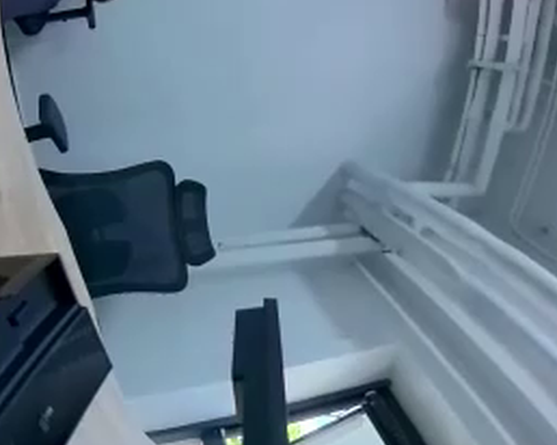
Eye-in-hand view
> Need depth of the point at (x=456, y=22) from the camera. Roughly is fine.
196 cm
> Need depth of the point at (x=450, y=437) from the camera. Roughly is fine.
99 cm
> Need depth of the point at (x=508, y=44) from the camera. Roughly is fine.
162 cm
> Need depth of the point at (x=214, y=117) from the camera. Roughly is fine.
175 cm
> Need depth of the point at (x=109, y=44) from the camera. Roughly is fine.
145 cm
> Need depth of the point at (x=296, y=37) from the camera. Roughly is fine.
172 cm
